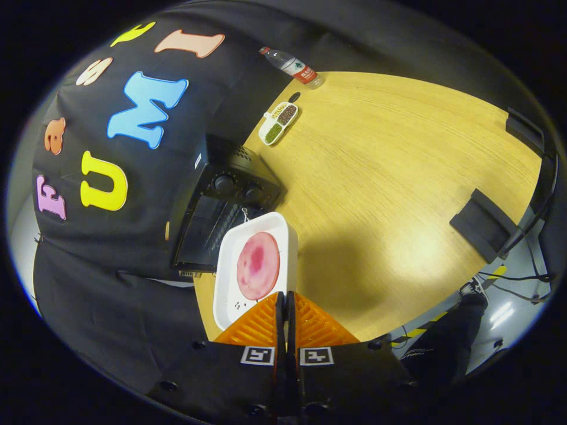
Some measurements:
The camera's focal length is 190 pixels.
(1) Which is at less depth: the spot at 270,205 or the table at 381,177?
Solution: The table at 381,177 is in front.
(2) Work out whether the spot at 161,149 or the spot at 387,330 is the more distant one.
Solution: The more distant is the spot at 161,149.
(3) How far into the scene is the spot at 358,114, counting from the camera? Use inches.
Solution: Somewhere near 12.1 inches.
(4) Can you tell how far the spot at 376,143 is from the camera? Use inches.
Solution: Somewhere near 10.4 inches.
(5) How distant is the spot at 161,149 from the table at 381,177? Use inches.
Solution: I'd say 31.0 inches.
